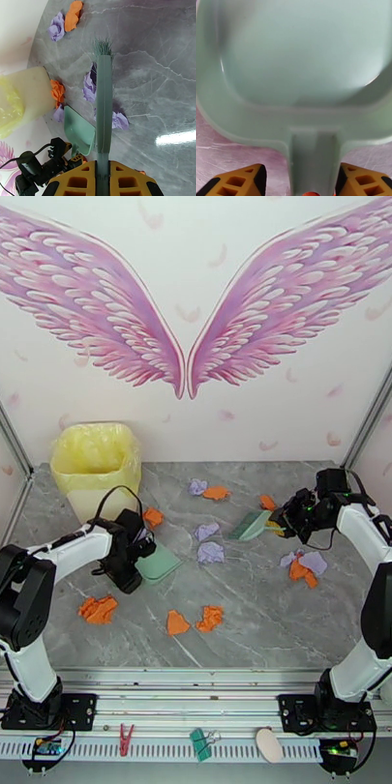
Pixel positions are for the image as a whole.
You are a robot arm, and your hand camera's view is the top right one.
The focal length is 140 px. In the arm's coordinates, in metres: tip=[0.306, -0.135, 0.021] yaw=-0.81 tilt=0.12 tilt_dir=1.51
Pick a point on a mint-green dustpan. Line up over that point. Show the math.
Mint-green dustpan: at (311, 65)
Spot straight below the gripper: (304, 169)
Gap right in the picture ≈ 0.001 m
Gap up in the picture ≈ 0.069 m
Picture right, in the arm's axes = (cos(yaw), sin(yaw)) = (cos(-0.81), sin(-0.81)) = (0.689, -0.724)
Picture up, in the arm's axes = (-sin(yaw), cos(yaw)) = (0.724, 0.689)
Move = gap right × picture right + gap up × picture up = 0.001 × (0.689, -0.724) + 0.069 × (0.724, 0.689) = (0.051, 0.047) m
Target = tip + move = (0.306, -0.135) + (0.051, 0.047) = (0.357, -0.088) m
Length of the move = √(0.051² + 0.047²) = 0.069 m
Lined up before moving (within 0.02 m)? 0.069 ≥ 0.02, so no
